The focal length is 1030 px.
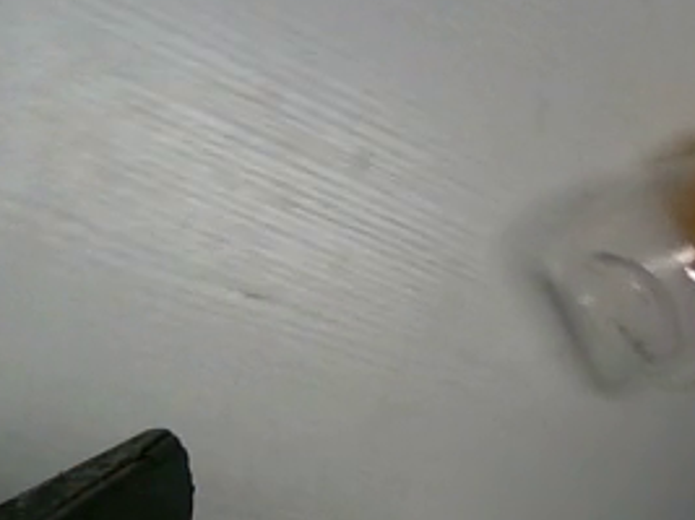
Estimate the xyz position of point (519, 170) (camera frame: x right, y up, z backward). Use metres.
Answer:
(0.056, 0.029, -0.330)

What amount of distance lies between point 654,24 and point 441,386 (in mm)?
146

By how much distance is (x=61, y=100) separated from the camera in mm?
289

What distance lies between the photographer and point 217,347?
0.982 ft

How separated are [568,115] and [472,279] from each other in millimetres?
65

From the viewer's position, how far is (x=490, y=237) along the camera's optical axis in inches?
12.84

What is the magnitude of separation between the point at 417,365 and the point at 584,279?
0.060m

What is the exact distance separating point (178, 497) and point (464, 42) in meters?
0.212

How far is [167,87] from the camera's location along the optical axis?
0.297m

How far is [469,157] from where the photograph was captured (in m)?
0.325

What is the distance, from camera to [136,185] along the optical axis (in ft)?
0.964

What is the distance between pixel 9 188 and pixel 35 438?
2.60 inches

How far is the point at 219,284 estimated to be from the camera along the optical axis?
0.983 ft

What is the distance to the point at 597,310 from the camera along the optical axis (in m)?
0.327

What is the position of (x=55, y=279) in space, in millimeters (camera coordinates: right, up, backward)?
(-76, -6, -287)

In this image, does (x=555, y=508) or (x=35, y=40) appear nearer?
(x=35, y=40)

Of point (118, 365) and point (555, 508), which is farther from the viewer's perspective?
point (555, 508)

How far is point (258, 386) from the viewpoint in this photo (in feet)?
0.992

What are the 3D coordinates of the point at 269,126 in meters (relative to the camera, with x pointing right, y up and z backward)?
(-0.021, 0.038, -0.305)

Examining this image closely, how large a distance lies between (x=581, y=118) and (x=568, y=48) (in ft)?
0.076
